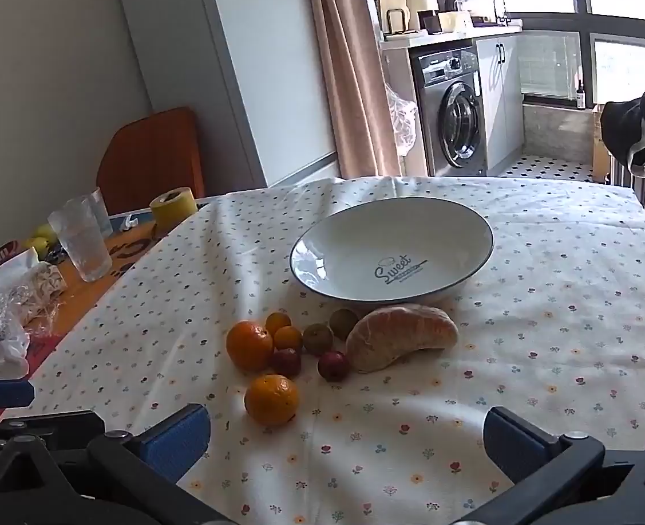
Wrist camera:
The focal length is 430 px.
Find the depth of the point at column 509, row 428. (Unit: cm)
approximately 10.4 cm
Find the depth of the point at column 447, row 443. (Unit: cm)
approximately 25.5 cm
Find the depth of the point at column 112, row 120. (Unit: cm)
approximately 136.2 cm
